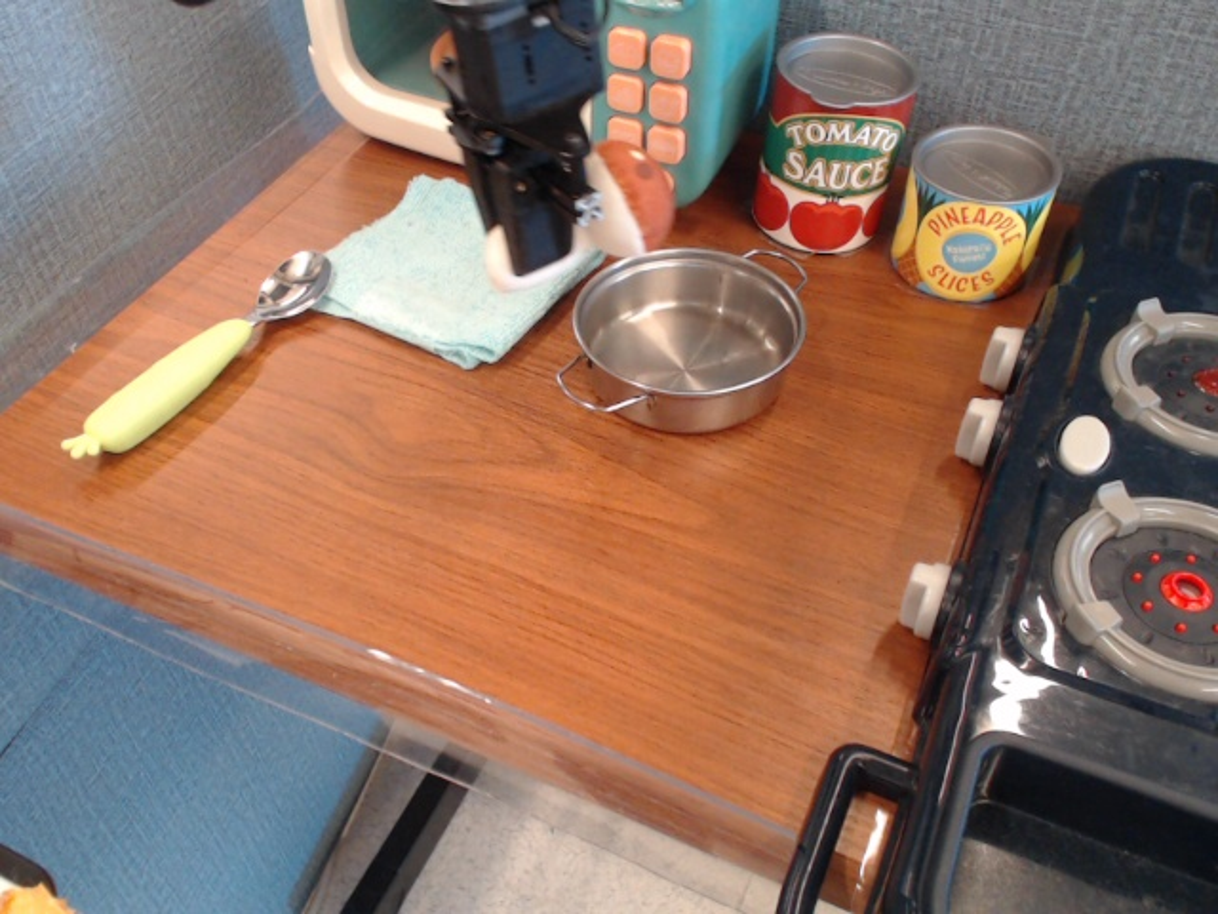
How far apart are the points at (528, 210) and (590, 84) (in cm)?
5.1
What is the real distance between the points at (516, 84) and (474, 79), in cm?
1.7
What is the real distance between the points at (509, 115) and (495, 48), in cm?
2.5
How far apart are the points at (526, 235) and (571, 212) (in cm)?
3.5
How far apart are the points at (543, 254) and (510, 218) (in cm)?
2.7
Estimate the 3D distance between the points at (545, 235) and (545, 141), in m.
0.058
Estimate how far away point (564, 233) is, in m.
0.457
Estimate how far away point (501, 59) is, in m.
0.402
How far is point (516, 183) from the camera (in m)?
0.423
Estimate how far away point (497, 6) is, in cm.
38.5
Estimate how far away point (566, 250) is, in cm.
46.2
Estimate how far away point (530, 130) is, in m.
0.408
